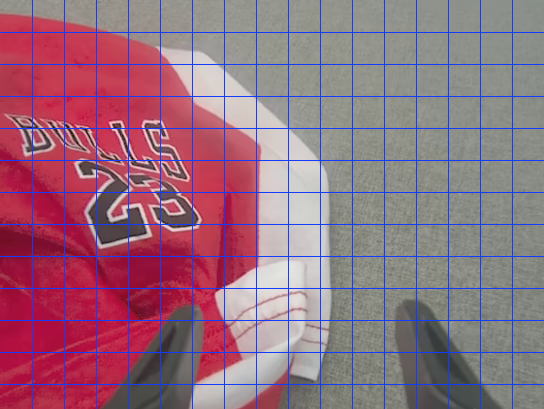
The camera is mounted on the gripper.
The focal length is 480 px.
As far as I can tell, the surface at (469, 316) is 6 inches from the camera.
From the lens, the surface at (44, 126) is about 7 inches away.
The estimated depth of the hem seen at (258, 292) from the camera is 6 inches.
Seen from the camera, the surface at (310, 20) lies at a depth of 11 inches.
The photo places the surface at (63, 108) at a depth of 7 inches.
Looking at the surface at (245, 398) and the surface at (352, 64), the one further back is the surface at (352, 64).
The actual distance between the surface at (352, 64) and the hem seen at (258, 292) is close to 6 inches.
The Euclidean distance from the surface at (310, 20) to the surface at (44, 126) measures 7 inches.
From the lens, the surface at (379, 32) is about 11 inches away.
